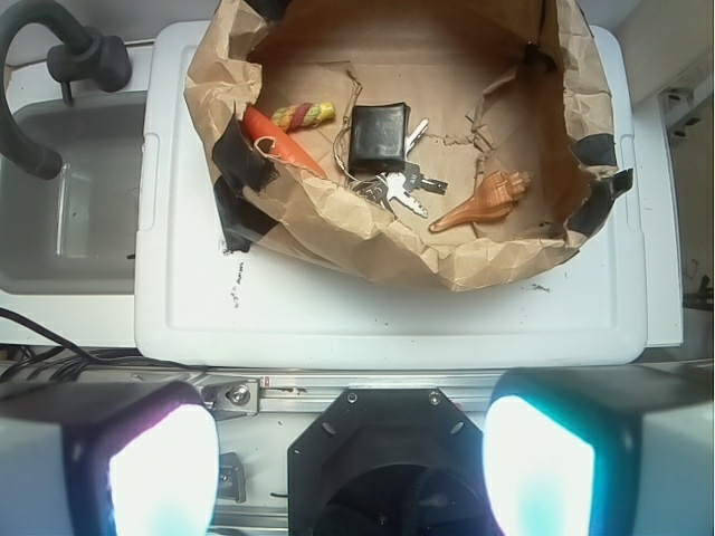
<question>At which pixel can you see a carrot, and how far away, in cm?</question>
<answer>(279, 141), 27.2 centimetres</answer>
<question>Is there a white lid in this image?</question>
<answer>Yes.</answer>
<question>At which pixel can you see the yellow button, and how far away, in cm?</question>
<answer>I can't find the yellow button in this picture.</answer>
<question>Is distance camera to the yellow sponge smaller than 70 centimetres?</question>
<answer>I don't see any yellow sponge in this image.</answer>
<question>Is the spot at pixel (254, 413) less than 60 centimetres from the camera?</question>
<answer>Yes.</answer>
<question>Length of the straight line joining the spot at pixel (82, 364) and the grey sink near (63, 212) in cm? Tell me briefly.</question>
<answer>The distance is about 13.7 centimetres.</answer>
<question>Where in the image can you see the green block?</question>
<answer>I can't tell, because I don't see any green block.</answer>
